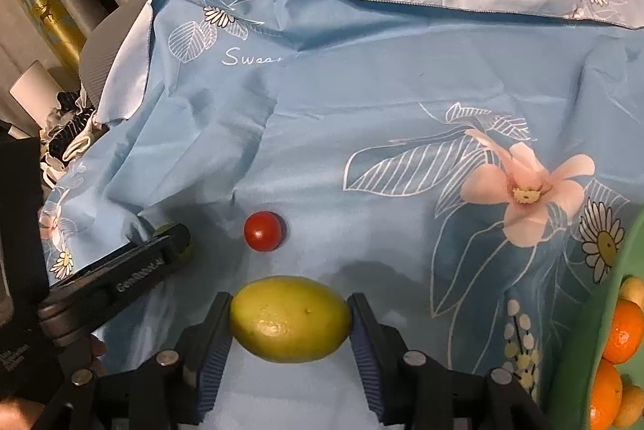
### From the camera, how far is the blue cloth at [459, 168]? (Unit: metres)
0.164 m

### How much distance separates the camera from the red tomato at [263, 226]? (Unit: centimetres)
20.7 cm

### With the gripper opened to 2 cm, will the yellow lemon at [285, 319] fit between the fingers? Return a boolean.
false

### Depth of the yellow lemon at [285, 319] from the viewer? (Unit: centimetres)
9.5 cm

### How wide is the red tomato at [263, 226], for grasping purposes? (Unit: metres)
0.027 m

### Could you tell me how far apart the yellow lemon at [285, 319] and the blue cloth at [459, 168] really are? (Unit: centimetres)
14.2 cm

